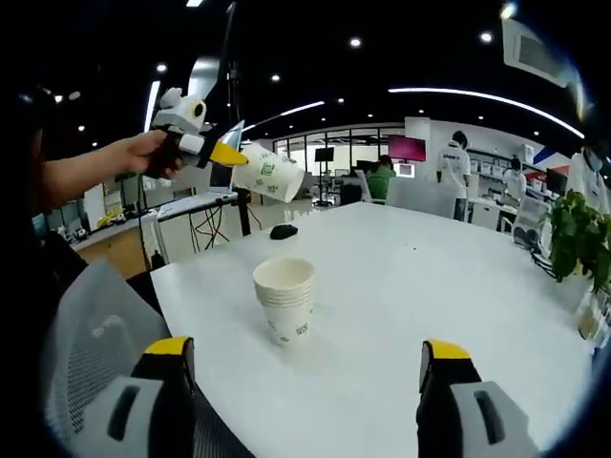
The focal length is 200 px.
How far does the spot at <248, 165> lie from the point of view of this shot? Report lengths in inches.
9.8in.
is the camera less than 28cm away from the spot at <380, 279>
No.
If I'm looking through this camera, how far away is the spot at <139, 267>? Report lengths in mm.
1466mm.
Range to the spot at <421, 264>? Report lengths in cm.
45.3cm.
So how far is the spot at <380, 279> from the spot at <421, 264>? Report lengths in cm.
14.7cm.
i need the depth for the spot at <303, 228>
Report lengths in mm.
755mm.
